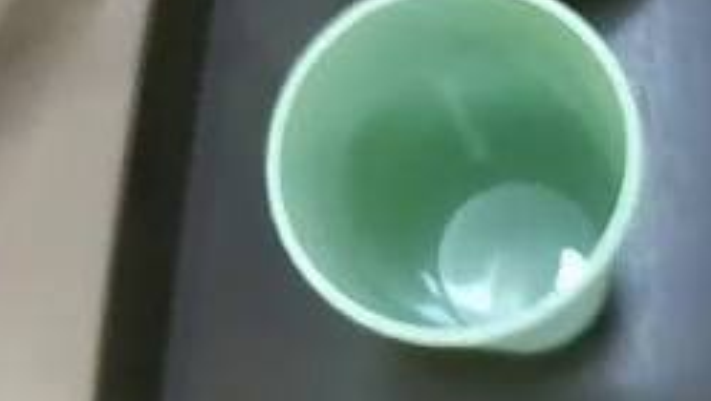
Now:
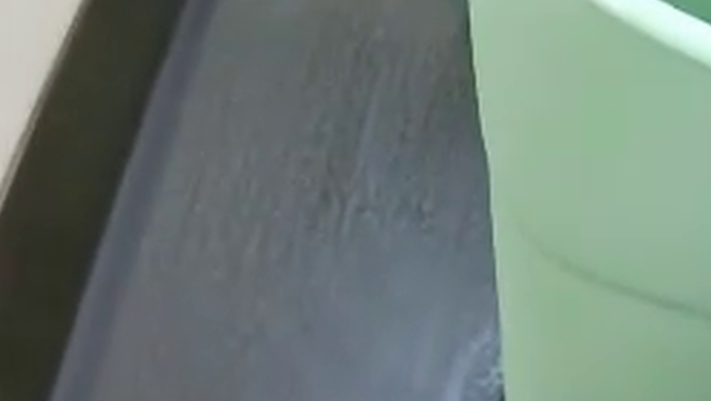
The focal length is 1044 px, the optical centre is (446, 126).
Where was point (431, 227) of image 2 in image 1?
hidden
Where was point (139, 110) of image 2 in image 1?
[200, 46]
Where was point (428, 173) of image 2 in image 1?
hidden
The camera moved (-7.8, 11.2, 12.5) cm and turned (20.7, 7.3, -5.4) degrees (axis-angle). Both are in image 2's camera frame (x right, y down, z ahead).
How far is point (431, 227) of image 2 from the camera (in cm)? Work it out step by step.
Match in image 1: hidden, so can't triangulate
Depth ~ 25.9 cm
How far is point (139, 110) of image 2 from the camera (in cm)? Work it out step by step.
Match in image 1: (200, 46)
Lens distortion: too large to triangulate
Depth ~ 28.2 cm
